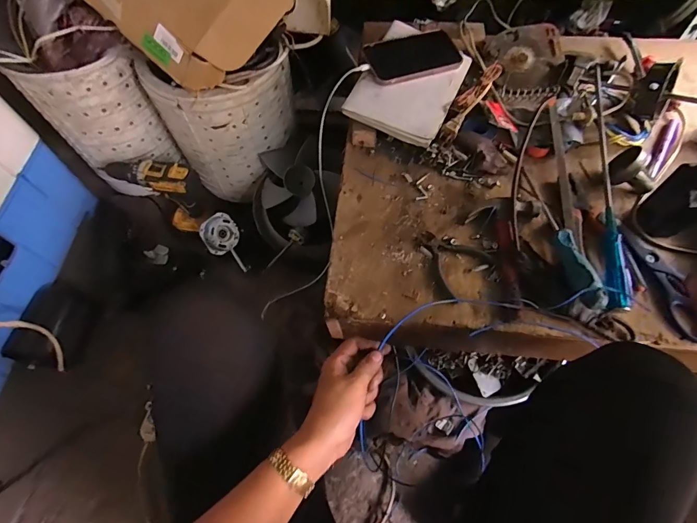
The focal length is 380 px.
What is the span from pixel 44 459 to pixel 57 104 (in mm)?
684

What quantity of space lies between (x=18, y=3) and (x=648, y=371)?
107.1 cm

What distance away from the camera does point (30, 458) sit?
746mm

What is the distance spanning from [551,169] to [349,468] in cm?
62.3

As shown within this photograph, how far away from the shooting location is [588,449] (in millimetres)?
420

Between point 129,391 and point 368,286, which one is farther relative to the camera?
point 129,391

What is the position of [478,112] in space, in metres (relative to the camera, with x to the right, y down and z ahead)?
(0.210, -0.242, 0.622)

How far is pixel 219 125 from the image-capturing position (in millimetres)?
730

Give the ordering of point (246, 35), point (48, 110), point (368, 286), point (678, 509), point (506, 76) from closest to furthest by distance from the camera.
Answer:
point (678, 509)
point (368, 286)
point (246, 35)
point (506, 76)
point (48, 110)

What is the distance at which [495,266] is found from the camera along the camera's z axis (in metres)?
0.52

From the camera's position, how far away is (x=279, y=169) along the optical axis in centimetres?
84.7

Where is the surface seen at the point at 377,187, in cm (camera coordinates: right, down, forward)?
(4.6, -11.5, 59.8)

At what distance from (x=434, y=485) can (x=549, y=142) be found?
610 millimetres

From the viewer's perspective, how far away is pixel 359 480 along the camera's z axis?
0.70 meters

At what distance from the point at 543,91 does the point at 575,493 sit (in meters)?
0.59

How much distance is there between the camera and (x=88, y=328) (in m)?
0.83

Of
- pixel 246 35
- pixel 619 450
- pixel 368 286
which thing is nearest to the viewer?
pixel 619 450

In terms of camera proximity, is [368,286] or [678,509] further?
[368,286]

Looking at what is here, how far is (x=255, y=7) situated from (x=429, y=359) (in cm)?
65.8

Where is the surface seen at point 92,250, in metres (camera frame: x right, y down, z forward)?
(-0.583, -0.024, 0.874)

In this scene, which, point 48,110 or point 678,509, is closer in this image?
point 678,509

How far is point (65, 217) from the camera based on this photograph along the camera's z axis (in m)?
0.90

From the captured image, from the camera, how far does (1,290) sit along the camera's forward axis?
752mm
